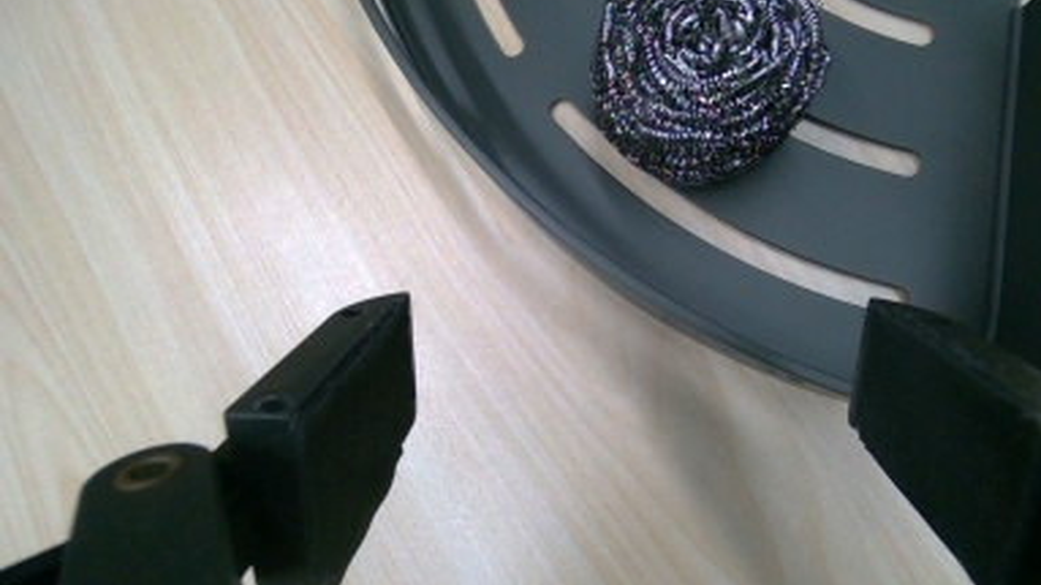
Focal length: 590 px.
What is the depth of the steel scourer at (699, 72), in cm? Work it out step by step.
True size ≈ 5.6 cm
Edges: (593, 72), (824, 72)
Apparent size = 824 − 593 = 231 px
Distance = focal length × true size ÷ apparent size = 590 × 5.6 ÷ 231 = 14.3 cm
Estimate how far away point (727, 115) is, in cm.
14.0
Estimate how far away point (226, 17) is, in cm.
20.3
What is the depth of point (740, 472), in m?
0.166
